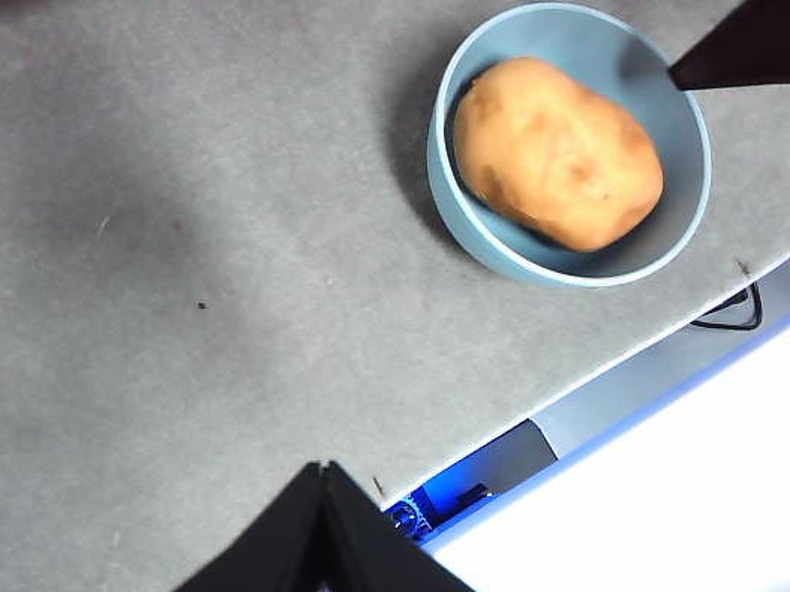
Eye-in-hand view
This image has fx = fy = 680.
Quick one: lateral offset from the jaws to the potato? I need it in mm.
Right 88mm
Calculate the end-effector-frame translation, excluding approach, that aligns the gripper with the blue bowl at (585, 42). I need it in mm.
Right 110mm and up 90mm
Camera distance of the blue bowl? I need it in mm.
289mm
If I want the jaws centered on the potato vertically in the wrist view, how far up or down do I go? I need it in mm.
Up 49mm
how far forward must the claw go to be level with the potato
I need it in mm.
167mm
